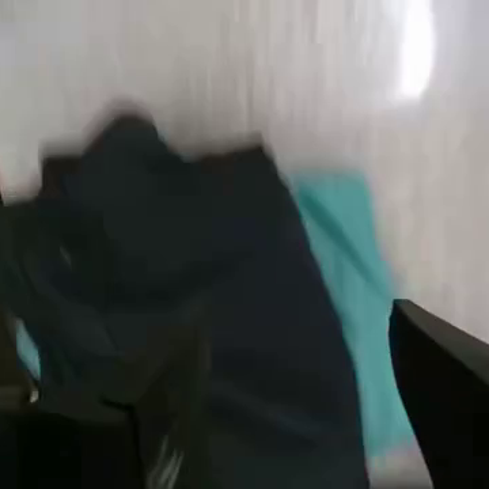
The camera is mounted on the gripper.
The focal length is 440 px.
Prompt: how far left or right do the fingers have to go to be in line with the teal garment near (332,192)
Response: Right 1.4 inches.

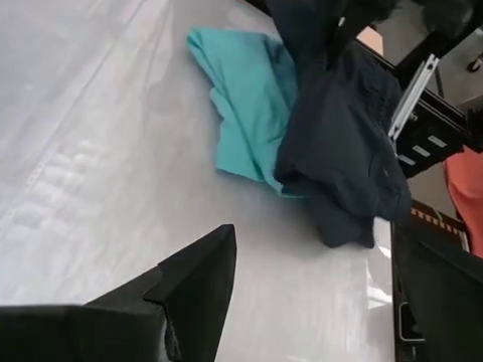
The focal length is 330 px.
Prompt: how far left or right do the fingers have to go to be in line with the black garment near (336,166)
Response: Right 1.7 inches.

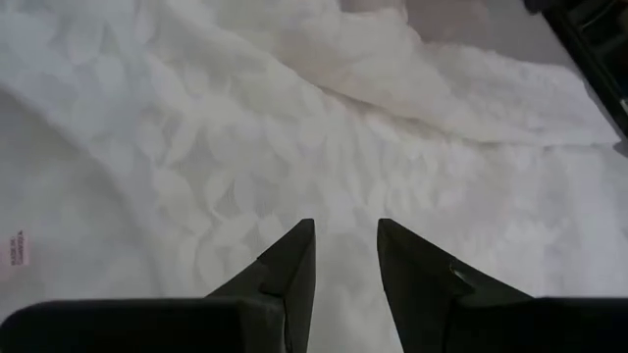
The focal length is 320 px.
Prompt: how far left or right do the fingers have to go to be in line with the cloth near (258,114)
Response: Left 1.7 inches.

